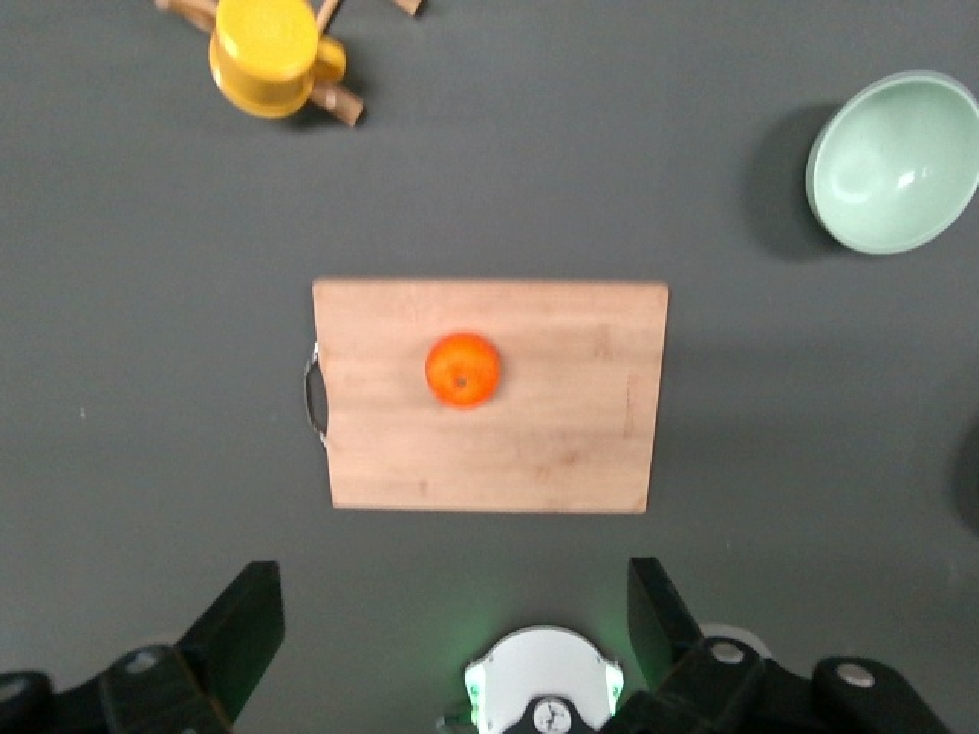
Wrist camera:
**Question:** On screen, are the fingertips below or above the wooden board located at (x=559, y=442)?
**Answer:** Below

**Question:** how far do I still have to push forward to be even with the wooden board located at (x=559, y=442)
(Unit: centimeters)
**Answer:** 43.0cm

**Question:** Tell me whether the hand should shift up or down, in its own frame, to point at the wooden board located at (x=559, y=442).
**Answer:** Down

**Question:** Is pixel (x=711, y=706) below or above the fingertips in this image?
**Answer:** Below

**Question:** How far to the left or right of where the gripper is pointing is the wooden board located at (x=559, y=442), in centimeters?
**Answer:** Right: 7.5cm

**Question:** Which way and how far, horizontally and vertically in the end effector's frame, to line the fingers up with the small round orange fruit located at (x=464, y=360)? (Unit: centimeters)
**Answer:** Left: 1.6cm / up: 4.3cm

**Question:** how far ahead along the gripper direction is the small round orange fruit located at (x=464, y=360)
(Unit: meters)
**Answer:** 0.356m

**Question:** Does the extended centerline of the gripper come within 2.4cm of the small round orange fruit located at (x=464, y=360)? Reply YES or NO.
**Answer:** NO

